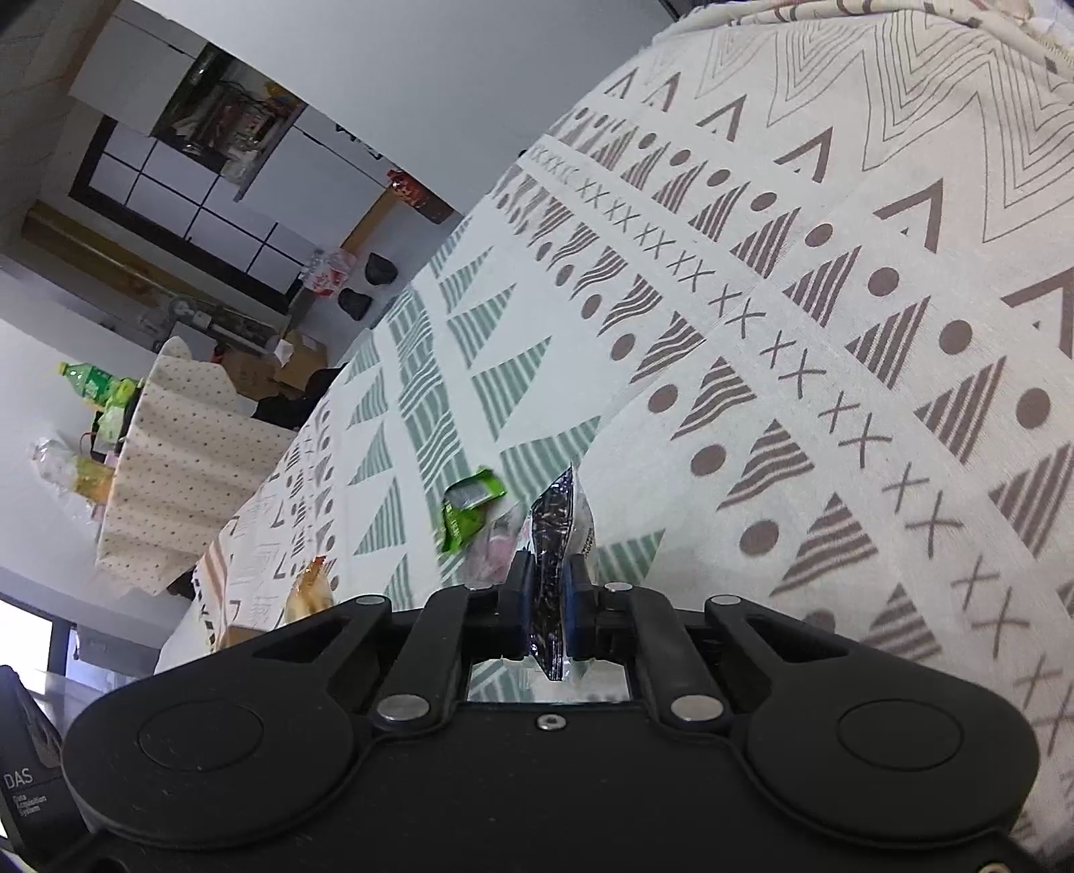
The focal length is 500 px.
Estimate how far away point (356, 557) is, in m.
0.405
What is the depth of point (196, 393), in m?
0.844
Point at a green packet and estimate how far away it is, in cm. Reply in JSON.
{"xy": [468, 506], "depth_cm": 29.6}
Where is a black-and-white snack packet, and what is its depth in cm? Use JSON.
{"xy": [553, 537], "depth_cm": 13.3}
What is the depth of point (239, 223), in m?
2.474
